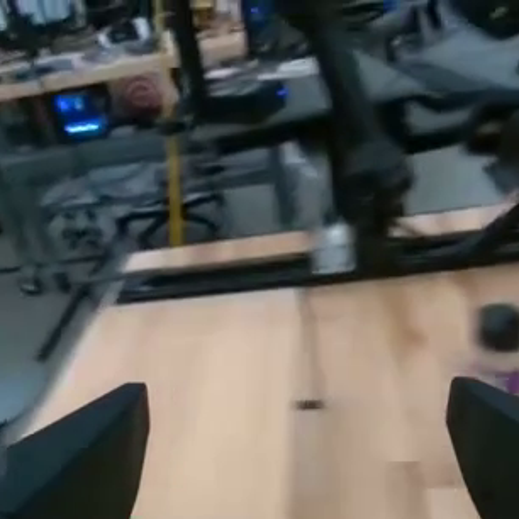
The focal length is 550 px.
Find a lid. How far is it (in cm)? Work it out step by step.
Pixel: (501, 319)
Opposite edges: (501, 304), (501, 351)
Span in the image = 351 - 304 = 47 px
True span: about 4.0 cm
Depth = focal length * true span / span in the image = 550 * 4.0 / 47 = 46.8 cm
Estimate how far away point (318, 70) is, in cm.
66.2
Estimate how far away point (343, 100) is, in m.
0.658
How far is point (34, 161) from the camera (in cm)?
255.6
